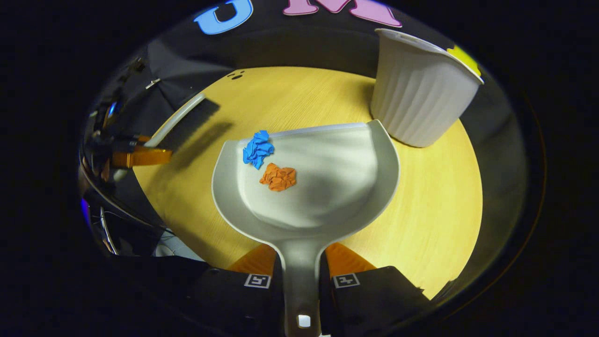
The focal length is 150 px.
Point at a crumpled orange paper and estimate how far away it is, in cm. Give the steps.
Pixel: (279, 177)
Edge pixels: (263, 174), (296, 182)
Apparent size = √((296 - 263)² + (182 - 174)²) = 34 px
Physical size ≈ 4.2 cm
Distance = focal length · physical size / apparent size = 150 · 4.2 / 34 = 18.5 cm
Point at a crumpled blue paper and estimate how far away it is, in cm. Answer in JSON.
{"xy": [257, 149], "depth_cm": 19.0}
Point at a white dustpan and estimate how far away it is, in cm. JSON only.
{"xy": [323, 187], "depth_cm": 16.3}
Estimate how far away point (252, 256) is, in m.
0.097
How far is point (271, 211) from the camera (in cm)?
16.0
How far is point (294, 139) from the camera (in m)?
0.188
